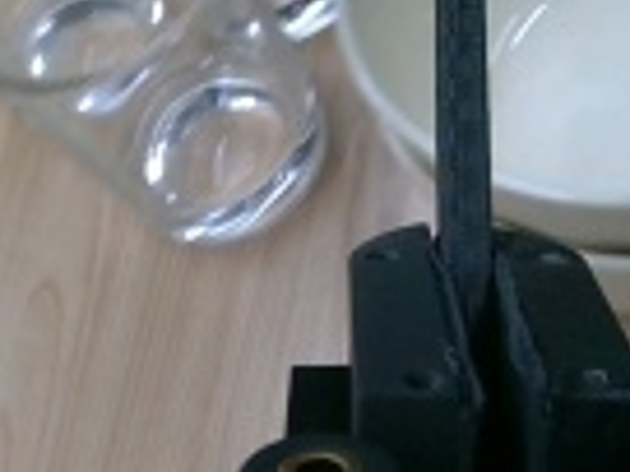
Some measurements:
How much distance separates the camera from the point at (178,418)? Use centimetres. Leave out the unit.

27.3

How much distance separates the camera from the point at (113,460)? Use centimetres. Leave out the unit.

27.3

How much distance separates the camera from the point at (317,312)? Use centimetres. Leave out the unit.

27.4

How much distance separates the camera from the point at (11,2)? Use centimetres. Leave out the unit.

26.9

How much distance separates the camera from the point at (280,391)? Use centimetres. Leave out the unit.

26.6

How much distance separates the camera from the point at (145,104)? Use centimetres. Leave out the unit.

23.9

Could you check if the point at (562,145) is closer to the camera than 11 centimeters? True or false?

false

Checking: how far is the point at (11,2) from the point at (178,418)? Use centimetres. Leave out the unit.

11.9

